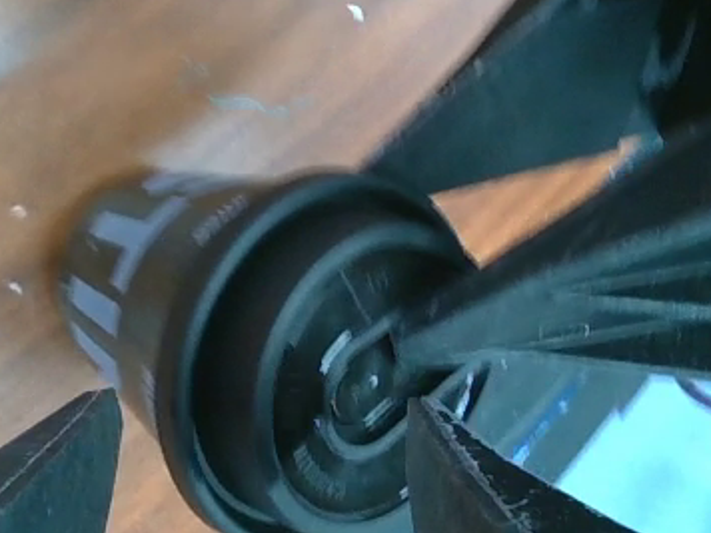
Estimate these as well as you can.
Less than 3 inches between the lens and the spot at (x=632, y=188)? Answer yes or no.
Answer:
No.
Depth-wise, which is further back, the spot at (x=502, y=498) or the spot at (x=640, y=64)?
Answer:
That's the spot at (x=640, y=64).
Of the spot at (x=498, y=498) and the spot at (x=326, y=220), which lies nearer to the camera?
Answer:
The spot at (x=498, y=498).
